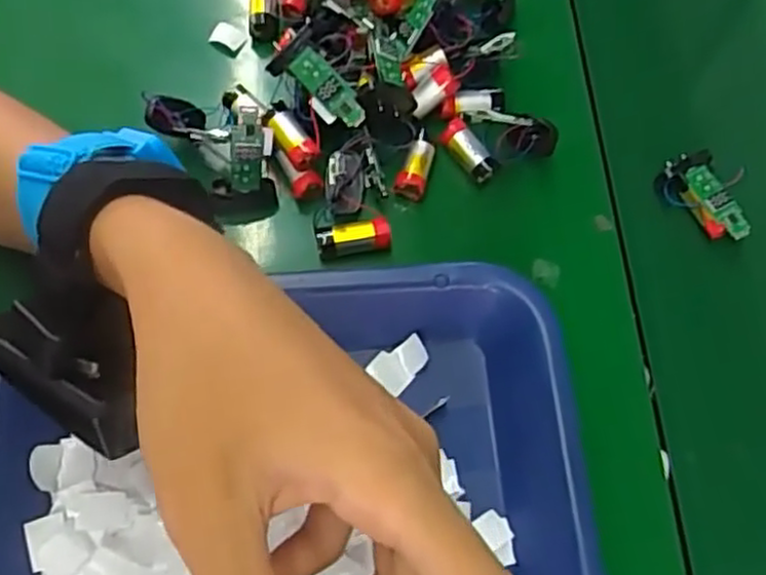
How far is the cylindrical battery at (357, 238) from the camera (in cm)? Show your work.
Opposite edges: (317, 246), (391, 232)
Real size ≈ 3.8 cm
Size in the image = √((391 − 317)² + (246 − 232)²) = 75 px
Focal length ≈ 730 px
Depth = focal length × real size ÷ size in the image = 730 × 3.8 ÷ 75 = 37.0 cm
